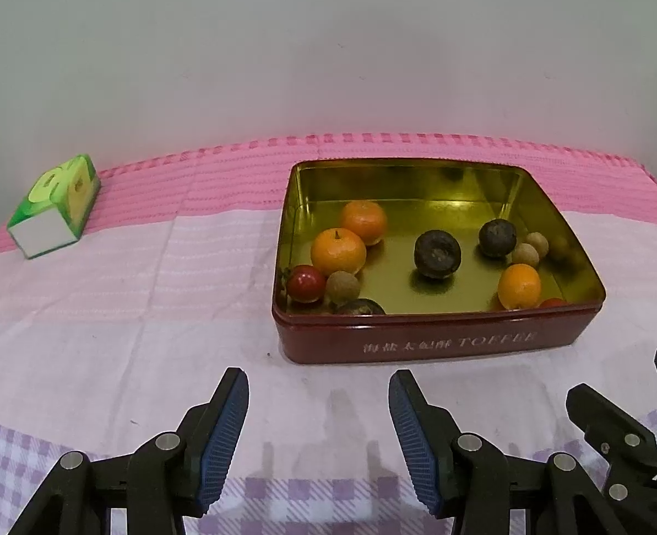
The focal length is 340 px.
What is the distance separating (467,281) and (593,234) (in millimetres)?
200

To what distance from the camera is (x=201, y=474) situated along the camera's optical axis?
6.3 cm

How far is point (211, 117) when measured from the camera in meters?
0.414

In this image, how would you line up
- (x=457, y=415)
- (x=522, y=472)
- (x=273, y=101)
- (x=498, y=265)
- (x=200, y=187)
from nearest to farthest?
(x=522, y=472) < (x=457, y=415) < (x=498, y=265) < (x=200, y=187) < (x=273, y=101)

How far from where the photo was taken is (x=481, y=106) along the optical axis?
403mm

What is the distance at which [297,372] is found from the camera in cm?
21.6

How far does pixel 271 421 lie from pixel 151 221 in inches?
10.37

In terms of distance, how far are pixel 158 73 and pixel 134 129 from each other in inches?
3.85

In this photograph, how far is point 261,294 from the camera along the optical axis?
26.3 cm

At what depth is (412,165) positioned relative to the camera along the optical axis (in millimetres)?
305

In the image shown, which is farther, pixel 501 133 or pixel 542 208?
pixel 501 133

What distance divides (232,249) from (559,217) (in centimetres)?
29.5

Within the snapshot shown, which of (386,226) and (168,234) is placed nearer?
(386,226)

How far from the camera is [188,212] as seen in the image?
1.132 ft

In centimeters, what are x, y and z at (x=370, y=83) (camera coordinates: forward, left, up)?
(39.1, -5.6, 23.8)

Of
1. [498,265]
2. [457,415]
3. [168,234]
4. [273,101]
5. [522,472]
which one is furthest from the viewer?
[273,101]

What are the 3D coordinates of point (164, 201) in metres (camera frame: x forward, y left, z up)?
(0.366, 0.194, 0.081)

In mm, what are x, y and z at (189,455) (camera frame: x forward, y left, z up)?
(67, 33, -44)

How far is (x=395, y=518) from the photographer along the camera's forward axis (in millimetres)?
148

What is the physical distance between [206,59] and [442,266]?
0.373 meters

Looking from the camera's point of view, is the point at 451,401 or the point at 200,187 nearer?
the point at 451,401

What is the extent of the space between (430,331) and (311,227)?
0.537 ft

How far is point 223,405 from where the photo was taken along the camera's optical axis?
0.288 feet
